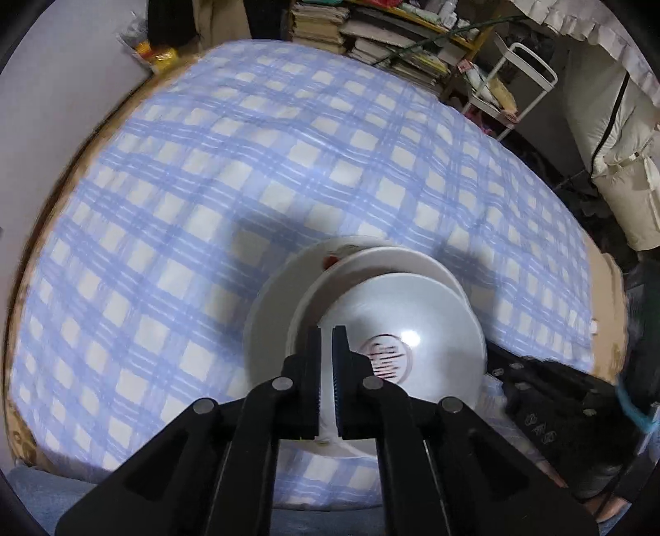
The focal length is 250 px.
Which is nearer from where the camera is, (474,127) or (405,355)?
(405,355)

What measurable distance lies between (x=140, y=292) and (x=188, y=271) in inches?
2.19

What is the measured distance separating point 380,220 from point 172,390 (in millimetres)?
257

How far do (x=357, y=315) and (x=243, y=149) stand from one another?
0.674 ft

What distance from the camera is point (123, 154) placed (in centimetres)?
22.7

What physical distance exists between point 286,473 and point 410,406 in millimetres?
197

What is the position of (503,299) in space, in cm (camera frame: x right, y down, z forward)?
(21.6, 3.8, 25.6)

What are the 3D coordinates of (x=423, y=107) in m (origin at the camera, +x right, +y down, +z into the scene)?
(0.149, -0.249, 0.317)

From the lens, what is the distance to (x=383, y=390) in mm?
75

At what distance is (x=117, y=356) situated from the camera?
0.169 meters

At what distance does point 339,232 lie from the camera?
23.7 cm

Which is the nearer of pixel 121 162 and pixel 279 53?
pixel 121 162

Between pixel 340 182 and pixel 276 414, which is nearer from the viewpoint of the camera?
pixel 276 414

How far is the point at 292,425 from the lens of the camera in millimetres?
65

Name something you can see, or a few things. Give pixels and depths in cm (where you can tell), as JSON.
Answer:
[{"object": "white rack", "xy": [520, 78]}, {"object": "blue checked cloth", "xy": [206, 185], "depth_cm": 22.4}]

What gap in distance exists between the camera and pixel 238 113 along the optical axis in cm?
25.6

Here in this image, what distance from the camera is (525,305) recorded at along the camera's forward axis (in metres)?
0.261

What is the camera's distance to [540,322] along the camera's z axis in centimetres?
25.9
